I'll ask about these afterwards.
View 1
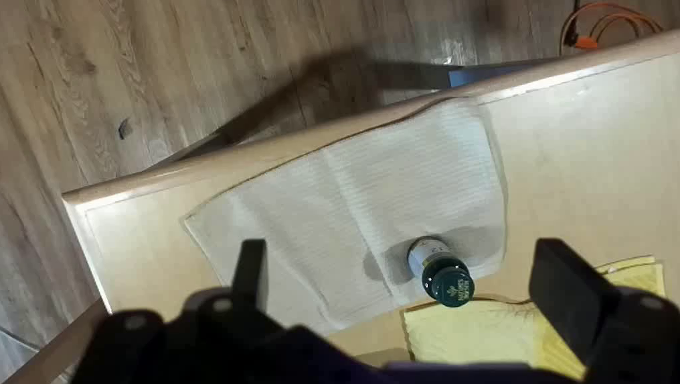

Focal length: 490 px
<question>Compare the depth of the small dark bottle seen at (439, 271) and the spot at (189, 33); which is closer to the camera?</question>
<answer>the small dark bottle seen at (439, 271)</answer>
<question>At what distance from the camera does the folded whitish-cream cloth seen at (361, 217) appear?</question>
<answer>about 577mm</answer>
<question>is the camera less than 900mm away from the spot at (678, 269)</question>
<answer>yes</answer>
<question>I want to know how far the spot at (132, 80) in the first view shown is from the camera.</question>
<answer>about 1308mm</answer>
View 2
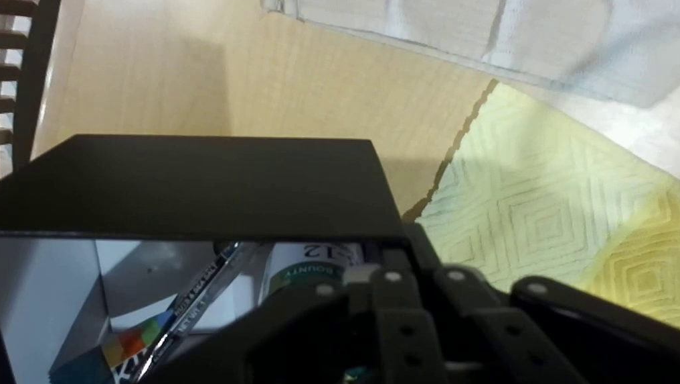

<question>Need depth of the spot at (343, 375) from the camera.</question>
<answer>about 128mm</answer>
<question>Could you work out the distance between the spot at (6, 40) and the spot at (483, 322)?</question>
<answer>about 724mm</answer>
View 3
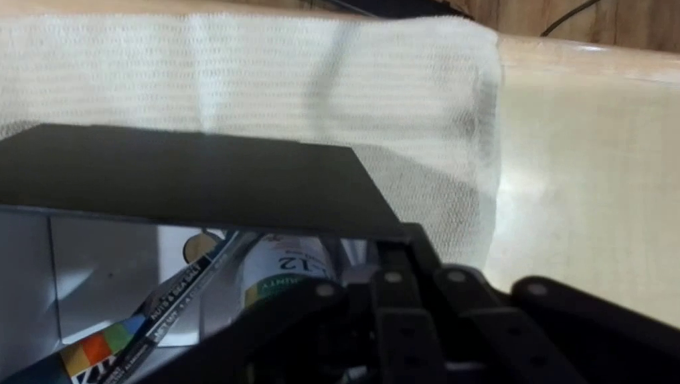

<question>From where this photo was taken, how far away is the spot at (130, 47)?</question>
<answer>about 254mm</answer>
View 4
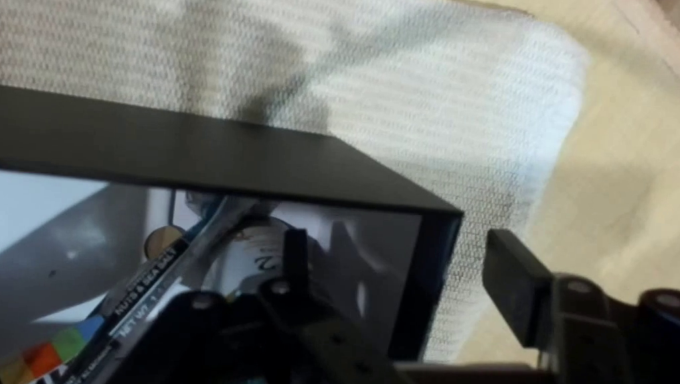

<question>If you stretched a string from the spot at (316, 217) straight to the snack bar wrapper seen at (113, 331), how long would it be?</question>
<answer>about 104mm</answer>
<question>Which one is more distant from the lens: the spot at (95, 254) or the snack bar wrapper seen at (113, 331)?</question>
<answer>the spot at (95, 254)</answer>
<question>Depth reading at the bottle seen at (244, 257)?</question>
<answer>about 190mm</answer>
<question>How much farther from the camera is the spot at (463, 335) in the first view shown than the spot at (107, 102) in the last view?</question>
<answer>428mm</answer>
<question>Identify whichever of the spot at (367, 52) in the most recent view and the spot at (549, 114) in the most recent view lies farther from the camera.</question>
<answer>the spot at (549, 114) in the most recent view</answer>
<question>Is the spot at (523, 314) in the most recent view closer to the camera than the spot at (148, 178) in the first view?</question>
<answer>yes</answer>
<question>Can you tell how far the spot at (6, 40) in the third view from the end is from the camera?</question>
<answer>about 616mm</answer>
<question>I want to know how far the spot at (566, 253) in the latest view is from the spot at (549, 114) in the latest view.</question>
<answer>about 93mm</answer>
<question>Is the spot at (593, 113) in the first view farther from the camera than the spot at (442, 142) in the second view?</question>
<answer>yes</answer>
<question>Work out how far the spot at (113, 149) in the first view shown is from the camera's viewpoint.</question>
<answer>about 1343mm</answer>
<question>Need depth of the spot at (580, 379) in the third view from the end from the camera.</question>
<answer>about 85mm</answer>
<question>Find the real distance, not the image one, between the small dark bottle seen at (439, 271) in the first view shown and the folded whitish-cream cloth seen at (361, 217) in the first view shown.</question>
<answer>about 118mm</answer>
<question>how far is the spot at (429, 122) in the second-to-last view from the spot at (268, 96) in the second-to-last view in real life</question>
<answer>about 96mm</answer>
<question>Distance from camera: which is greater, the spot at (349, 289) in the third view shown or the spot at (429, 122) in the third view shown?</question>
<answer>the spot at (429, 122) in the third view shown</answer>
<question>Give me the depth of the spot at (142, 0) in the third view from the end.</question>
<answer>about 411mm</answer>
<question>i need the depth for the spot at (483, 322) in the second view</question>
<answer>about 102mm</answer>
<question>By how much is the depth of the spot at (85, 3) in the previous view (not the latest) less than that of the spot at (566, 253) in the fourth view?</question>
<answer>52mm</answer>
